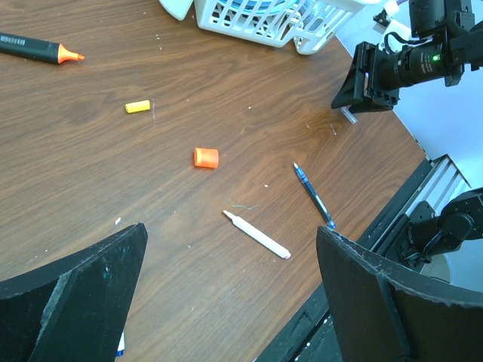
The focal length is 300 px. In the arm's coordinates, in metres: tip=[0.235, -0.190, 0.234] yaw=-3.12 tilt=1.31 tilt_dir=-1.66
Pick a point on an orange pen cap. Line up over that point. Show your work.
Orange pen cap: pixel (207, 157)
Where the gripper would land: (157, 282)
Error right in the image ≈ 0.044 m
Error up in the image ≈ 0.164 m
Image right, in the arm's axes = (cos(yaw), sin(yaw)) = (cos(-3.12), sin(-3.12)) = (-1.000, -0.022)
Image up, in the arm's axes = (-sin(yaw), cos(yaw)) = (0.022, -1.000)
Move = error right × image right + error up × image up = 0.044 × (-1.000, -0.022) + 0.164 × (0.022, -1.000) = (-0.040, -0.165) m
Goal = tip + move = (0.235, -0.190) + (-0.040, -0.165) = (0.195, -0.355) m
Length of the move = √((-0.040)² + (-0.165)²) = 0.170 m
Lined up before moving (within 0.02 m)? 0.170 ≥ 0.02, so no
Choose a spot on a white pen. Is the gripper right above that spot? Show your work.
White pen: pixel (270, 244)
Where the gripper would land: (157, 282)
Error right in the image ≈ 0.146 m
Error up in the image ≈ 0.058 m
Image right, in the arm's axes = (cos(yaw), sin(yaw)) = (cos(-3.12), sin(-3.12)) = (-1.000, -0.022)
Image up, in the arm's axes = (-sin(yaw), cos(yaw)) = (0.022, -1.000)
Move = error right × image right + error up × image up = 0.146 × (-1.000, -0.022) + 0.058 × (0.022, -1.000) = (-0.145, -0.061) m
Goal = tip + move = (0.235, -0.190) + (-0.145, -0.061) = (0.090, -0.251) m
Length of the move = √((-0.145)² + (-0.061)²) = 0.157 m
Lined up (within 0.02 m)? 0.157 ≥ 0.02, so no
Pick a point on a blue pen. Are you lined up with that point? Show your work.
Blue pen: pixel (314, 196)
Where the gripper would land: (157, 282)
Error right in the image ≈ 0.229 m
Error up in the image ≈ 0.144 m
Image right, in the arm's axes = (cos(yaw), sin(yaw)) = (cos(-3.12), sin(-3.12)) = (-1.000, -0.022)
Image up, in the arm's axes = (-sin(yaw), cos(yaw)) = (0.022, -1.000)
Move = error right × image right + error up × image up = 0.229 × (-1.000, -0.022) + 0.144 × (0.022, -1.000) = (-0.226, -0.149) m
Goal = tip + move = (0.235, -0.190) + (-0.226, -0.149) = (0.009, -0.339) m
Length of the move = √((-0.226)² + (-0.149)²) = 0.271 m
Lined up (within 0.02 m)? 0.271 ≥ 0.02, so no
